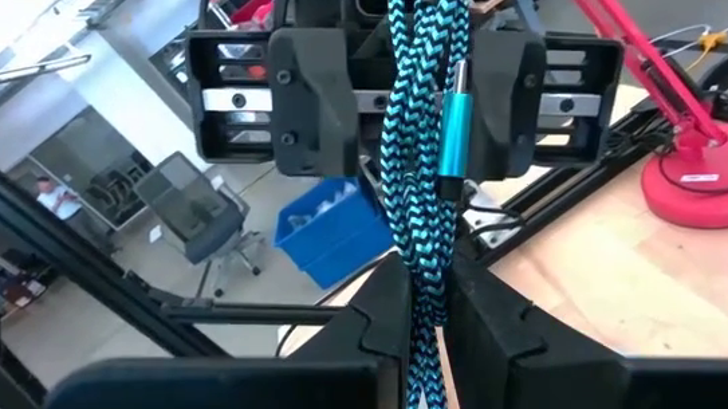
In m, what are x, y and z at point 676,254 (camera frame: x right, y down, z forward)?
(0.327, 0.052, 0.439)

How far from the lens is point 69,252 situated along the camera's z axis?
494 millimetres

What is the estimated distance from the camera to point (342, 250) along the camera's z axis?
7.639ft

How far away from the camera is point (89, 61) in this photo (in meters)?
4.722

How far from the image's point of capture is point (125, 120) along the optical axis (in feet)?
16.313

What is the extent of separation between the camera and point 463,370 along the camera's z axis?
0.081 m

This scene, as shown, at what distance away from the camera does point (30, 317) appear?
5.525 m

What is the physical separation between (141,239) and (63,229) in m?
5.269

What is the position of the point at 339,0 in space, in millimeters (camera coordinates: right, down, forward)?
(-13, -113, 236)

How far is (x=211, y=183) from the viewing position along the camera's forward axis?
3371mm

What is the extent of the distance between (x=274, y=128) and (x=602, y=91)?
0.457 ft

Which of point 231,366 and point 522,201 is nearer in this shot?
point 231,366

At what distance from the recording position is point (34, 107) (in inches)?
184.96

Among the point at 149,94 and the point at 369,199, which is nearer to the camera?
the point at 369,199

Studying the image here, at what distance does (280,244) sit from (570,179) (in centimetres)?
186.3

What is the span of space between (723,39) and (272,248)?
2992mm

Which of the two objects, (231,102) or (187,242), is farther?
(187,242)

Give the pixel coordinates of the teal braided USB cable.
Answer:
(417, 149)
